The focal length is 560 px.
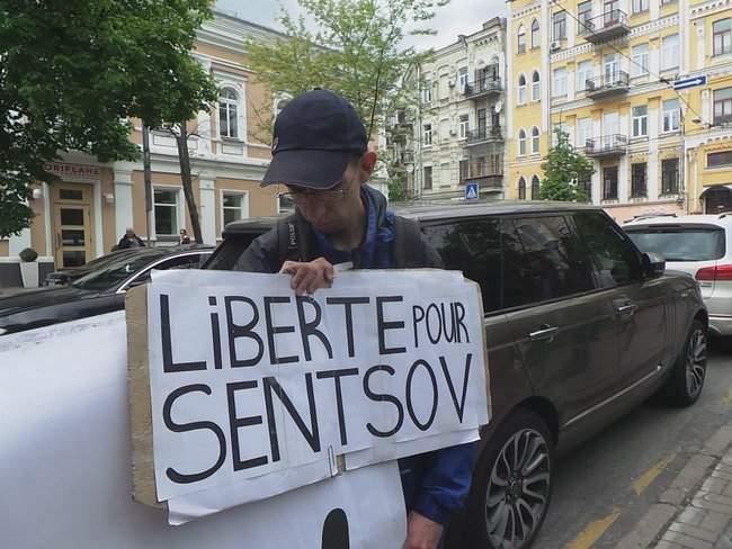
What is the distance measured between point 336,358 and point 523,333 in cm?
158

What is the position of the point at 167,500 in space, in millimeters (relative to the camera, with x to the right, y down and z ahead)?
(-372, 423, 1053)

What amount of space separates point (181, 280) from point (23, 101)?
10889 mm

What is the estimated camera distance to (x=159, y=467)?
1059mm

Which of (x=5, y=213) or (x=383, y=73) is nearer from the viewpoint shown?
(x=5, y=213)

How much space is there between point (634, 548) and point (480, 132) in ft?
151

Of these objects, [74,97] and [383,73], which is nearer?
[74,97]

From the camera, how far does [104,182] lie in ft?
62.0

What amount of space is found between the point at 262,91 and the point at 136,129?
5782 mm

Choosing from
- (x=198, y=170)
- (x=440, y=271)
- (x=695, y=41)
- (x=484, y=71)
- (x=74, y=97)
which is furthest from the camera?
(x=484, y=71)

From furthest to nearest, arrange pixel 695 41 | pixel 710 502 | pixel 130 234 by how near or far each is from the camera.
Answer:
pixel 695 41, pixel 130 234, pixel 710 502

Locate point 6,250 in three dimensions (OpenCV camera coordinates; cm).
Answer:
(-1059, -71, 1655)

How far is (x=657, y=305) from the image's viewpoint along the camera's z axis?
4125mm

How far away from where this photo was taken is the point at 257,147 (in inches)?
924

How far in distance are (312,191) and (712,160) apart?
37886 millimetres

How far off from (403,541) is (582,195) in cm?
3118

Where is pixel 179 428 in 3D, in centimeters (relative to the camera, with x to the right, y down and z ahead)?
(-37, 30, 110)

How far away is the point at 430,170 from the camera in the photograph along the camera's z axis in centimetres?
5050

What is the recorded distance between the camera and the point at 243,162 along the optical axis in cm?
2291

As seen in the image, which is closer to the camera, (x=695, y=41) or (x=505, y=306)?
(x=505, y=306)

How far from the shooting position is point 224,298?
4.04ft

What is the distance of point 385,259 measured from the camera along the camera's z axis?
1606 millimetres

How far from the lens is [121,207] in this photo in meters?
19.3
